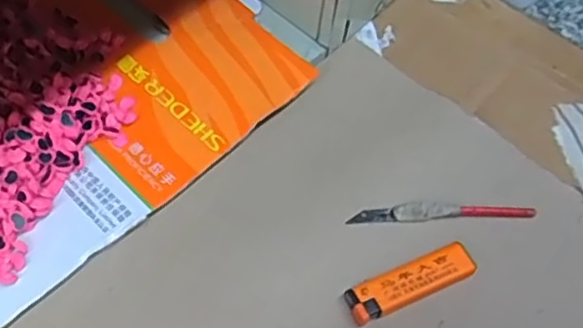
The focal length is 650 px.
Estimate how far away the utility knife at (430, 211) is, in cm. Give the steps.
Edges: (353, 215), (534, 208)
Actual span parallel to the image plane ≈ 11.9 cm
Span in the image = √((534 − 353)² + (215 − 208)²) = 181 px
Distance = focal length × actual span ÷ span in the image = 650 × 11.9 ÷ 181 = 42.7 cm
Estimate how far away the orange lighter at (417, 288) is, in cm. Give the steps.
Edges: (348, 309), (471, 256)
Actual span parallel to the image plane ≈ 8.2 cm
Span in the image = √((471 − 348)² + (309 − 256)²) = 134 px
Distance = focal length × actual span ÷ span in the image = 650 × 8.2 ÷ 134 = 39.8 cm
